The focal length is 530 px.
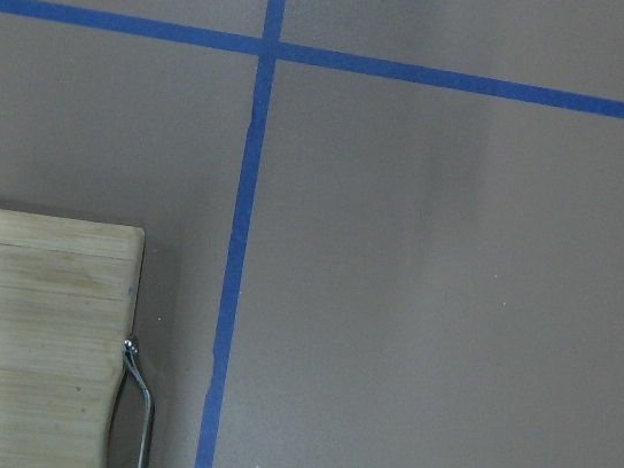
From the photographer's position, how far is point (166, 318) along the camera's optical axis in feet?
1.030

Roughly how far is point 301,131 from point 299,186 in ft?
0.110

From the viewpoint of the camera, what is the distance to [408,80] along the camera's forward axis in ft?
1.075

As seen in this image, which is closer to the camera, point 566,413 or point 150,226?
point 150,226

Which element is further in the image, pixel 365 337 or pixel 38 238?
pixel 365 337

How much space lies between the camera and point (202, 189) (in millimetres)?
317

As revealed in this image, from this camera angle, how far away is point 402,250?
327mm

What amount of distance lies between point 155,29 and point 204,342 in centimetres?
18.9

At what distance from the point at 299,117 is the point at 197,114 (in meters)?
0.061

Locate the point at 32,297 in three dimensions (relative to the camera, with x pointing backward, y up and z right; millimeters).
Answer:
(-291, -35, -155)

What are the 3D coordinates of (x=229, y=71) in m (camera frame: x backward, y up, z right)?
(-0.319, 0.098, -0.049)

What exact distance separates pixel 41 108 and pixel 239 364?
0.190 metres

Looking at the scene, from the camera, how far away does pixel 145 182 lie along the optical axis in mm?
314

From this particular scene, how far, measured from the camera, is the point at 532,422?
332 mm

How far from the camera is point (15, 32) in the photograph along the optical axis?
308mm

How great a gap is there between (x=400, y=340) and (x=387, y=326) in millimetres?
12

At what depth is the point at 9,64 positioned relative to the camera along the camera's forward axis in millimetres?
308

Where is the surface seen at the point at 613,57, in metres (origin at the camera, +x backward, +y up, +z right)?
(-0.339, 0.112, 0.191)

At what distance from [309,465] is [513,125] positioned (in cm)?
24.4

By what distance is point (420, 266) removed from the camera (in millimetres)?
328

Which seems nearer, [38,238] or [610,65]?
[38,238]
